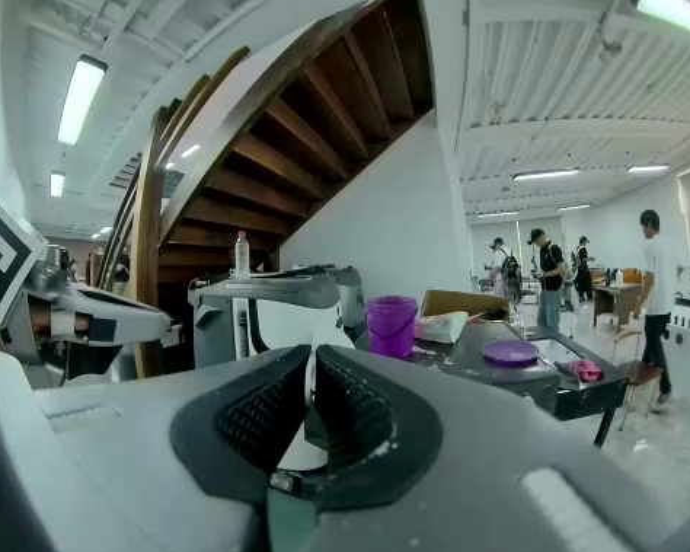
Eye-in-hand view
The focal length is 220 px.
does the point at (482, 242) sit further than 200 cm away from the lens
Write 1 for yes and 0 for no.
1
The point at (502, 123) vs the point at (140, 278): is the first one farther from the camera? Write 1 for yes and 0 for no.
1
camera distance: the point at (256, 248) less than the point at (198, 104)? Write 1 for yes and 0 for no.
0
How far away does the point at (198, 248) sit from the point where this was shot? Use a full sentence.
Relative to the camera, the point at (198, 248) sits at a depth of 164 cm.
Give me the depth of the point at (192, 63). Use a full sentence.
Along the camera's viewing axis, the point at (192, 63) is 72 cm out.
